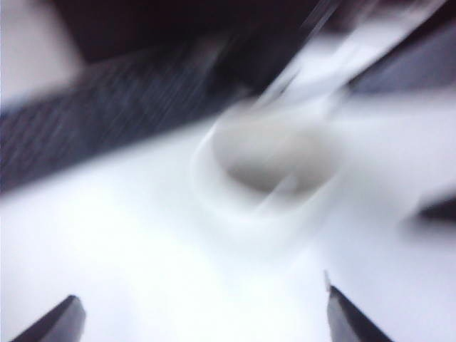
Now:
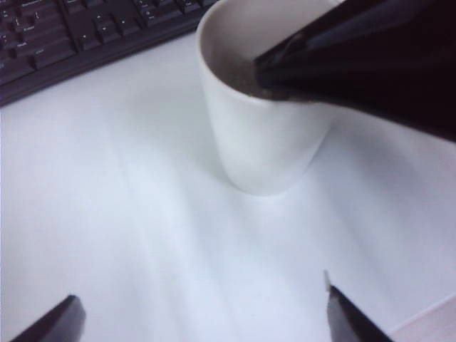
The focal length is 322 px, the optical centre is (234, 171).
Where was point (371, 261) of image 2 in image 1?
out of view
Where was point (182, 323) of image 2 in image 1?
out of view
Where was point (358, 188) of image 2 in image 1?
[346, 274]
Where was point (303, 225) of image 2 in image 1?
[295, 312]
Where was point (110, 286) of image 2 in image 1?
out of view
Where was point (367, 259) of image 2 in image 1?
out of view
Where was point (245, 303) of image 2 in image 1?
out of view
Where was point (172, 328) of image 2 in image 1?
out of view
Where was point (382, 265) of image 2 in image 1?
out of view
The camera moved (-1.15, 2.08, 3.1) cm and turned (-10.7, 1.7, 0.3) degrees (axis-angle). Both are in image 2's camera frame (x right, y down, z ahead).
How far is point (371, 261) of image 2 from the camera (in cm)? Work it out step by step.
Same point in image 1: out of view, so can't triangulate
Depth ~ 23.1 cm
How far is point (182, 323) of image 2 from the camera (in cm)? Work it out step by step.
Same point in image 1: out of view, so can't triangulate
Depth ~ 21.6 cm
